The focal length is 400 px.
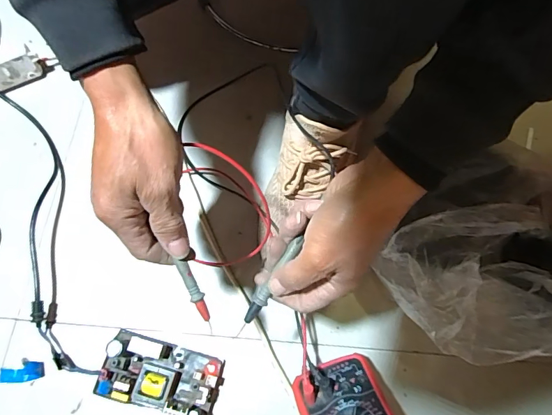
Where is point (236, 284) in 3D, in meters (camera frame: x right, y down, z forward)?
(-0.047, 0.092, 0.491)

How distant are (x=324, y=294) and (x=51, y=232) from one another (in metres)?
0.38

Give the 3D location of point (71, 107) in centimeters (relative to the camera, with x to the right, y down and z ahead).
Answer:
(-29.0, -14.3, 57.7)

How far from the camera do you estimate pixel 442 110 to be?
0.27 metres

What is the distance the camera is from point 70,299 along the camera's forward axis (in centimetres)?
50.5

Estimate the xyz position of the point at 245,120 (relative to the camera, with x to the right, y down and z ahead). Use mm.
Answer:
(-43, -125, 567)

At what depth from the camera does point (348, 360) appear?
440 millimetres

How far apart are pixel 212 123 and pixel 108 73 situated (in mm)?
288

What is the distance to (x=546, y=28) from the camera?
21.4 cm

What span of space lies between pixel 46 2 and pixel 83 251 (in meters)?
0.35

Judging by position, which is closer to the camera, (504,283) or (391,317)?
(504,283)

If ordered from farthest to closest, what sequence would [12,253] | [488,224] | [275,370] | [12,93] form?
[12,93]
[12,253]
[275,370]
[488,224]

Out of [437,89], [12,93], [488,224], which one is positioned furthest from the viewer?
[12,93]

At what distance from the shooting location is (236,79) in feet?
1.91

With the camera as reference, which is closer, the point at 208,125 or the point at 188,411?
the point at 188,411

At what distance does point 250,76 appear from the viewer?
577 millimetres

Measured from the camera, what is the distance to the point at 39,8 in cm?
26.3

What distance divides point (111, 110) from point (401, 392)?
1.372ft

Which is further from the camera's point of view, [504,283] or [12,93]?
[12,93]

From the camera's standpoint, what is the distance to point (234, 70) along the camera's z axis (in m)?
0.60

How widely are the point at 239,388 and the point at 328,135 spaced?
0.30 meters

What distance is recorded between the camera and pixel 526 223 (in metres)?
0.38
